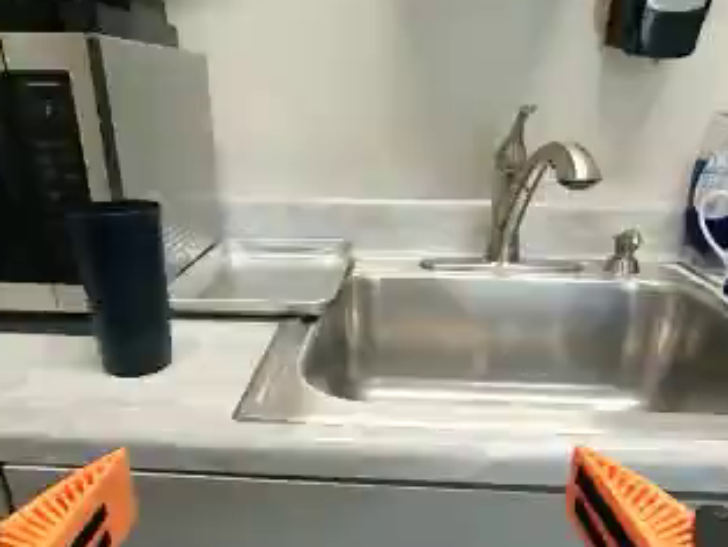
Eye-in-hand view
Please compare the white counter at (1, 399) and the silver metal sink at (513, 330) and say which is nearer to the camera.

The white counter.

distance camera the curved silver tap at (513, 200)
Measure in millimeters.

Roughly 863 millimeters from the viewpoint.

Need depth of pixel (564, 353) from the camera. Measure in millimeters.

Maybe 892 millimeters.

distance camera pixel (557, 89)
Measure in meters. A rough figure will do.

I'd say 0.96 meters.

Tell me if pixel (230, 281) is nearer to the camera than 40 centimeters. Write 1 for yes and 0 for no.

0

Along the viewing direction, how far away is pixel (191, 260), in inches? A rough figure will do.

33 inches, roughly.

